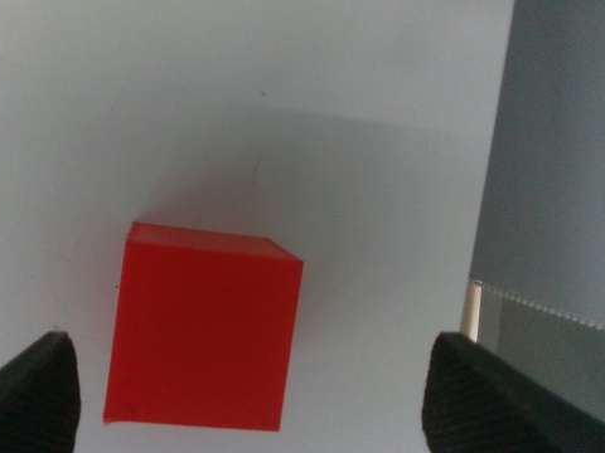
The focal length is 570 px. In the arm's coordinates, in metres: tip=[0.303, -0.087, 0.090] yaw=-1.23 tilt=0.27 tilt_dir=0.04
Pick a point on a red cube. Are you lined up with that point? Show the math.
Red cube: pixel (202, 324)
Going straight down, the gripper lands at: (237, 333)
Error right in the image ~ -0.009 m
Error up in the image ~ 0.002 m
Image right, in the arm's axes = (cos(yaw), sin(yaw)) = (cos(-1.23), sin(-1.23)) = (0.334, -0.942)
Image up, in the arm's axes = (-sin(yaw), cos(yaw)) = (0.942, 0.334)
Move = error right * image right + error up * image up = -0.009 * (0.334, -0.942) + 0.002 * (0.942, 0.334) = (-0.001, 0.009) m
New position = tip + move = (0.303, -0.087) + (-0.001, 0.009) = (0.302, -0.078) m
Length of the move = sqrt((-0.001)**2 + 0.009**2) = 0.009 m
Lined up (within 0.02 m)? 0.009 < 0.02, so yes
